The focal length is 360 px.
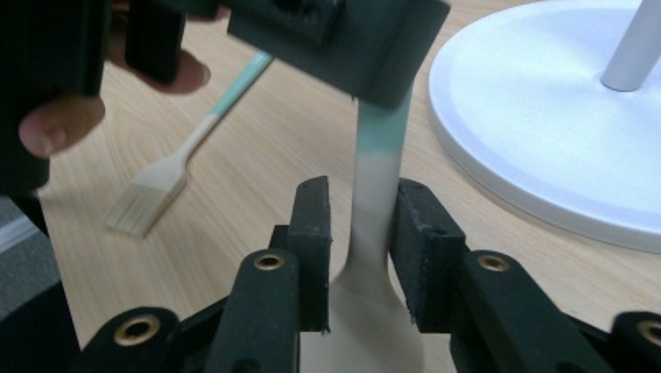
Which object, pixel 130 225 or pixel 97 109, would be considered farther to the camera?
pixel 130 225

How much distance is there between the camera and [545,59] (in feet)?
0.729

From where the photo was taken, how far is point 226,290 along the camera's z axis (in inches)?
6.54

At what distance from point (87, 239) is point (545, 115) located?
262 millimetres

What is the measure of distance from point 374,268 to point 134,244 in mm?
156

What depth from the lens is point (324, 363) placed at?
0.324ft

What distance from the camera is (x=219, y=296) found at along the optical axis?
0.540 ft

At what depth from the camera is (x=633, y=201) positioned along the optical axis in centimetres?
15.2

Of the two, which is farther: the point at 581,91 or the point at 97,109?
the point at 581,91

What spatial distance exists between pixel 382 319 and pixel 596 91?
192 mm

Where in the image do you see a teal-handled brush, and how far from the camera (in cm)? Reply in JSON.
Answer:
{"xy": [178, 161], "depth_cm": 22.2}

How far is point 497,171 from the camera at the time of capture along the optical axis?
0.171 metres

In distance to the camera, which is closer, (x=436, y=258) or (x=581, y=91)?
(x=436, y=258)

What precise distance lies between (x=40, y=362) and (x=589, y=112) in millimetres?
373

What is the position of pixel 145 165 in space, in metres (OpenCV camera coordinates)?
(-0.121, -0.014, 0.233)

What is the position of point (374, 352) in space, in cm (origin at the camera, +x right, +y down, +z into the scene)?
(1.1, 4.4, 9.4)

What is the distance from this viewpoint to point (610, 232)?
149 mm

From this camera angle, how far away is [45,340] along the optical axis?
0.825 ft
